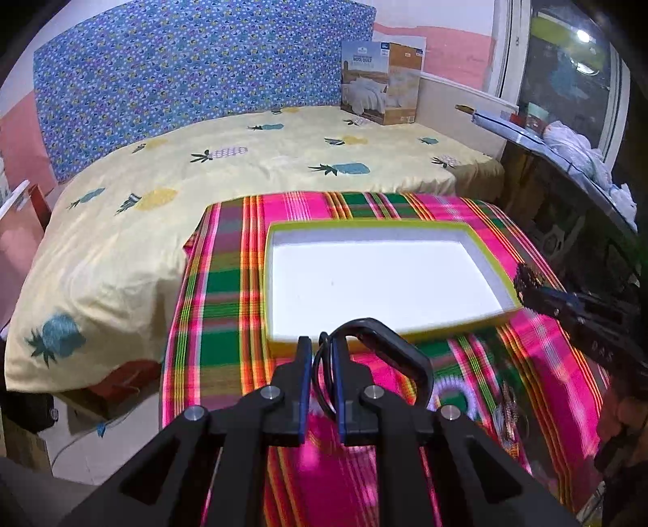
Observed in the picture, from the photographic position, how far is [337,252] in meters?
0.293

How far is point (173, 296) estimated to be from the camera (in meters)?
0.380

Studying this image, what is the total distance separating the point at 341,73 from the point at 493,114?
1.143 meters

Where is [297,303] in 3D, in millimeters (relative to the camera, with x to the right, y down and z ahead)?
(-23, 24, 241)

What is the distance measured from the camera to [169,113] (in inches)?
33.12

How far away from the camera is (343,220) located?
28.9 centimetres

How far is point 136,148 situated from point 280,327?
3.805ft

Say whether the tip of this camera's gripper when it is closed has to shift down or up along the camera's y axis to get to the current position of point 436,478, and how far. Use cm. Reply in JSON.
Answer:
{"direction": "down", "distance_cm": 2.3}

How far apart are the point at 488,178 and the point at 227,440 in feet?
3.926

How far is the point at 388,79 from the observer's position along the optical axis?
0.956 metres

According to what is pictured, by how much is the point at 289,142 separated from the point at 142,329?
2.499 ft

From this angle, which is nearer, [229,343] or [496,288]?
[229,343]

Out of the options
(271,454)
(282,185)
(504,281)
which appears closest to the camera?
(271,454)

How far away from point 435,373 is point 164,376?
242 mm

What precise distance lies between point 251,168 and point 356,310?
0.553 m

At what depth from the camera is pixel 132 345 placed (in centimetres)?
37.0

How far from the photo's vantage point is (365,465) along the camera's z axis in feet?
0.470

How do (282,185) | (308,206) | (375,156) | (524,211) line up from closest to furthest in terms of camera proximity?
(308,206) → (282,185) → (375,156) → (524,211)

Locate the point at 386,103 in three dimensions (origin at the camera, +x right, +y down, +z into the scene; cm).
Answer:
(36.0, -94.7, 107.8)

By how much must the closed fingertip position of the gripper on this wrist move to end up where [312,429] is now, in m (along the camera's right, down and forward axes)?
(-0.005, 0.077, 0.031)

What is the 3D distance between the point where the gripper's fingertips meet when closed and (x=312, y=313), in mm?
103

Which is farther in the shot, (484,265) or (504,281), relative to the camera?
(484,265)

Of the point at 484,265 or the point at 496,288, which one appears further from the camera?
the point at 484,265

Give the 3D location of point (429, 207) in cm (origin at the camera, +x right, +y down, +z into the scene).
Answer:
(18.9, -12.2, 39.0)

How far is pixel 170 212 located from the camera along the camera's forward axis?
1.514ft

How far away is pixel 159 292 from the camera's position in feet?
1.189

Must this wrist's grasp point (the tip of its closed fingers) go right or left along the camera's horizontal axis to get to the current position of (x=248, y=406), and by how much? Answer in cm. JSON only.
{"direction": "left", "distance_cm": 2.2}
